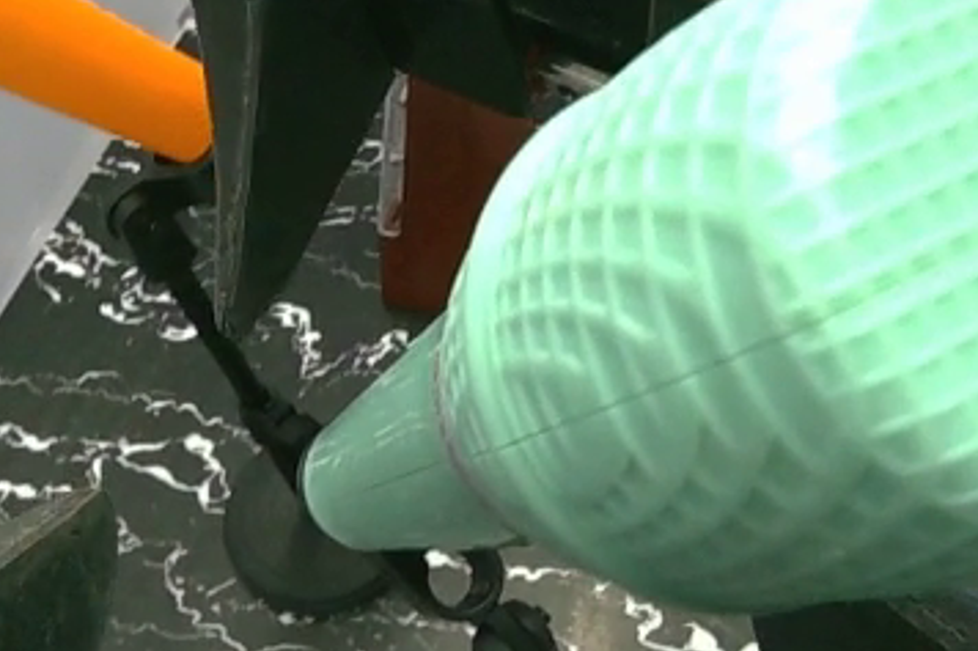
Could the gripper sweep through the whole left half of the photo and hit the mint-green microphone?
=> No
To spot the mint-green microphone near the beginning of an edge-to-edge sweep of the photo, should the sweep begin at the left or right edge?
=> Right
